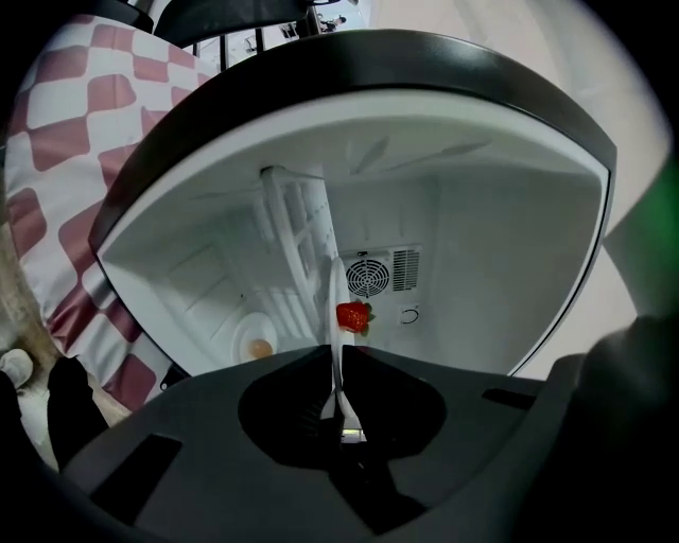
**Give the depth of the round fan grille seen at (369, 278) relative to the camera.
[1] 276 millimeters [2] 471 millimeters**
[1]

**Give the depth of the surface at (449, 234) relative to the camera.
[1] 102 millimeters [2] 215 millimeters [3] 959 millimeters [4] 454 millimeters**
[2]

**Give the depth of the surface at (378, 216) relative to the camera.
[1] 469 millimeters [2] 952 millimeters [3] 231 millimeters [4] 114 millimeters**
[3]

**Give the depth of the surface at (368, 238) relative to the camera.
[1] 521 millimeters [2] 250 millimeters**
[2]

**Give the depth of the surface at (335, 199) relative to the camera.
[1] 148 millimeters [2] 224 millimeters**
[2]

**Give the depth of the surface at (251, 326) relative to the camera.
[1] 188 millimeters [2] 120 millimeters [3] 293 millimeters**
[3]

